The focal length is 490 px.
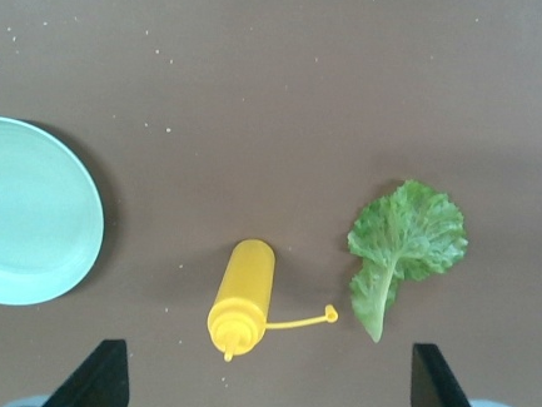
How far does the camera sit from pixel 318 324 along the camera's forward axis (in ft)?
1.819

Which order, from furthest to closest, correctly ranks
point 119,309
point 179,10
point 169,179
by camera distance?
point 119,309 → point 169,179 → point 179,10

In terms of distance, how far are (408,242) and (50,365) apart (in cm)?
43.2

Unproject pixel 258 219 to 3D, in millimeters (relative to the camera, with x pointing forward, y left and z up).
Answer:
(520, 12, -17)

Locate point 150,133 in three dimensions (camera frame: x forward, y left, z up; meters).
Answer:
(0.498, 0.121, 0.071)

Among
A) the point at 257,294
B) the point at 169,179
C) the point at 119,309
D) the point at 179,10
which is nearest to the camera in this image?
the point at 257,294

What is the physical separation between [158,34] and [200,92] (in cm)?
6.7

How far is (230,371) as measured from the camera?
578 millimetres

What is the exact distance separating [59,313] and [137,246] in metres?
0.124

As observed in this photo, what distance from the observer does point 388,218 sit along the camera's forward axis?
0.499 m

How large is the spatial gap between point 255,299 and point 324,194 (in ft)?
0.496

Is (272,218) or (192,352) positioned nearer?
(272,218)

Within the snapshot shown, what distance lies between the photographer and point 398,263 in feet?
1.674

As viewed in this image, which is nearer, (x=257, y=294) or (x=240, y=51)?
(x=257, y=294)

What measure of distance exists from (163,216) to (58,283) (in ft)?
0.434

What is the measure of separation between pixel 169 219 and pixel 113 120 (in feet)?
0.382

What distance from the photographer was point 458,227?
50.1 cm

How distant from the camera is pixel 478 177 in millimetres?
493

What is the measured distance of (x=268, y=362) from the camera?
1.876ft

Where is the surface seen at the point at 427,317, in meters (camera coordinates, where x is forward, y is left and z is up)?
(0.545, -0.178, -0.129)

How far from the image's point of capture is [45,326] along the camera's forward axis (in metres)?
0.572

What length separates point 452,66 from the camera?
462 mm

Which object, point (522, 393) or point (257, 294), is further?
point (522, 393)
